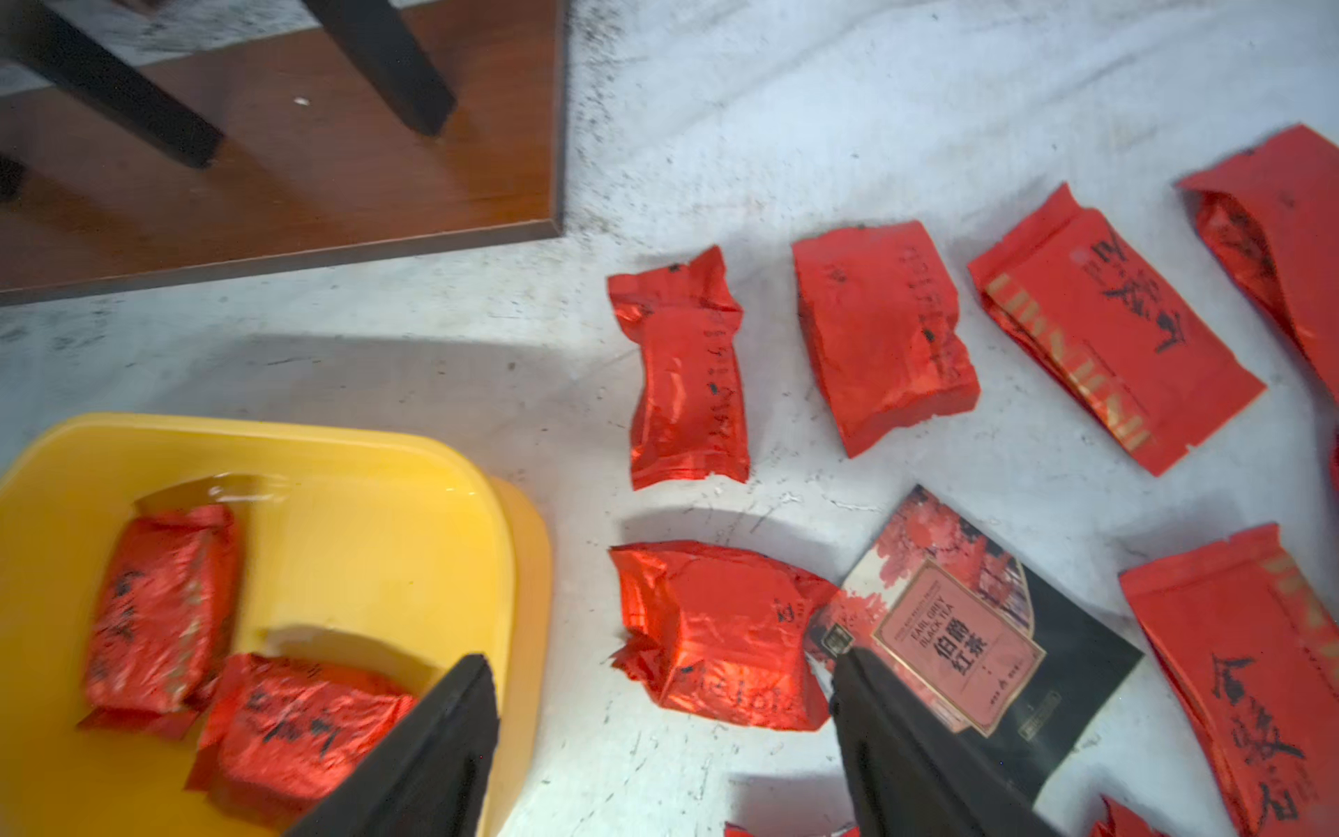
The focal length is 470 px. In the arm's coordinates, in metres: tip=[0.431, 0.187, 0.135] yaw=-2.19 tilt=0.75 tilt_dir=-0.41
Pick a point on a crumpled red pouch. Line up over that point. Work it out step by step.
Crumpled red pouch: at (718, 638)
Spot straight below the gripper: (706, 616)
Gap right in the picture: about 0.004 m
Gap up in the picture: about -0.008 m
Picture right, in the arm's axes = (cos(yaw), sin(yaw)) = (cos(-2.19), sin(-2.19)) = (-0.580, -0.814)
Picture up, in the arm's axes = (-sin(yaw), cos(yaw)) = (0.814, -0.580)
Move = gap right * picture right + gap up * picture up = 0.004 * (-0.580, -0.814) + (-0.008) * (0.814, -0.580) = (-0.009, 0.001) m
New position = tip + move = (0.431, 0.187) + (-0.009, 0.001) = (0.422, 0.188) m
Distance to move = sqrt((-0.009)^2 + 0.001^2) = 0.009 m
Lined up to begin with (within 0.02 m)? 0.009 < 0.02, so yes
